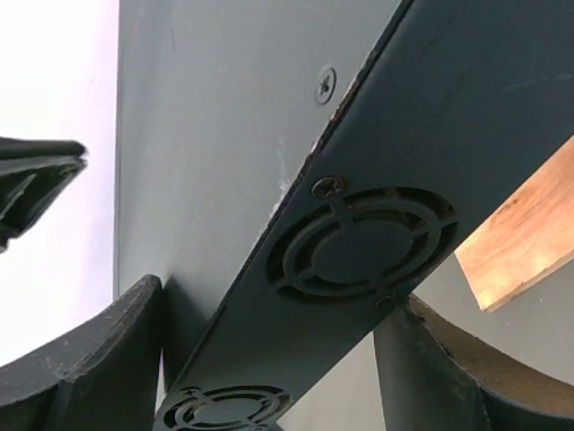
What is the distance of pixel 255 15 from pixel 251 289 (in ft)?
0.18

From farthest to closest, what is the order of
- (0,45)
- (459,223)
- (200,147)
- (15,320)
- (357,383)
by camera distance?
(15,320)
(0,45)
(357,383)
(200,147)
(459,223)

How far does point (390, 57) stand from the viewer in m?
0.06

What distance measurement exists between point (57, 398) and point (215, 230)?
49mm

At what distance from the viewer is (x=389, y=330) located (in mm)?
121

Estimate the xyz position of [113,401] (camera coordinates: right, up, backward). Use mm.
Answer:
(-30, -32, -88)

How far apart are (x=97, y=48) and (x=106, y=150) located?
175mm

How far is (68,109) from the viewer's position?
0.88m

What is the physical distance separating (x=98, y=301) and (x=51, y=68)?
41.4 cm

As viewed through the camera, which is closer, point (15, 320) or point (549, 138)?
point (549, 138)

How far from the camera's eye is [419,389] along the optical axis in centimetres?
9.5

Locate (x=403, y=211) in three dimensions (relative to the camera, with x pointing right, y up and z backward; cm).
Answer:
(2.0, 0.1, -9.0)

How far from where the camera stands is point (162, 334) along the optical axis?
133mm

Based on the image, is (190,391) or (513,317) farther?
(513,317)

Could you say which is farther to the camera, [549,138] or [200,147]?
[200,147]

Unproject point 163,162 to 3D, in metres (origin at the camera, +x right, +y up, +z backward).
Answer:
(-0.040, 0.017, -0.170)

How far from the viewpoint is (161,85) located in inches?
7.52

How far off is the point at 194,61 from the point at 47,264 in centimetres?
85.5

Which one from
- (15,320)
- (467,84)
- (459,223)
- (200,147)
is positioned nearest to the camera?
(467,84)

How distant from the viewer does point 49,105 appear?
0.87m

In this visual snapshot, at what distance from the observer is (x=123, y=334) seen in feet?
0.32

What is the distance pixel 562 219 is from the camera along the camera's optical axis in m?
0.37
